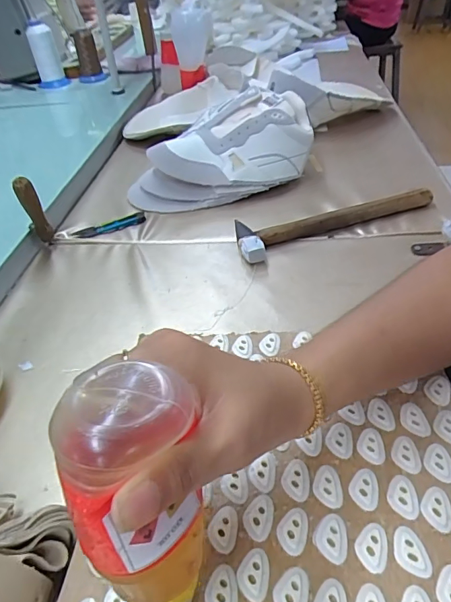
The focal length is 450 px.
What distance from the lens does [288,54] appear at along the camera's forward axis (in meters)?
1.186

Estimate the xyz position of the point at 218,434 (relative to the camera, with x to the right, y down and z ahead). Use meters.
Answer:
(-0.003, 0.054, 0.181)

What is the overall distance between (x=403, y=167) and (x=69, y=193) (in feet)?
1.681

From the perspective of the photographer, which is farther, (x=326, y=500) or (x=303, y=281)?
(x=303, y=281)

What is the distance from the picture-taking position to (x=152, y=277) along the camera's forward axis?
501 mm

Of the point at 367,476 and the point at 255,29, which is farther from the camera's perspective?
the point at 255,29

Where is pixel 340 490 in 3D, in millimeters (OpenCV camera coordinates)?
(70, 116, 275)

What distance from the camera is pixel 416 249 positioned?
0.496 meters

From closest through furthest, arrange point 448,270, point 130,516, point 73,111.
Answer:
point 130,516 → point 448,270 → point 73,111

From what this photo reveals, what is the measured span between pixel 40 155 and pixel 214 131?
2.446 feet

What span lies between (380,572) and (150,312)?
0.297m

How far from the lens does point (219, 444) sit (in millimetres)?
178

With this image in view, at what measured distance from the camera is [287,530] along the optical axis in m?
0.258

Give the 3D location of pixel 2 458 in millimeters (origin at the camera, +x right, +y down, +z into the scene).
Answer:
(-171, 121, 343)

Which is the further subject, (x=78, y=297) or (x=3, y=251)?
(x=3, y=251)

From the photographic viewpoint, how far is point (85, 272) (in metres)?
0.518

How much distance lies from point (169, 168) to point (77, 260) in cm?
17.8

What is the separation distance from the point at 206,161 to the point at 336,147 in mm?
263

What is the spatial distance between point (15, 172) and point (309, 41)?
898 millimetres

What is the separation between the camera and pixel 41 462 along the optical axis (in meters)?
0.335

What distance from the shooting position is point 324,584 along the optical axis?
0.776 feet

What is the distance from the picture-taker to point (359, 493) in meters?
0.272

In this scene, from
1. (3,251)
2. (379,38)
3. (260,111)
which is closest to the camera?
(3,251)
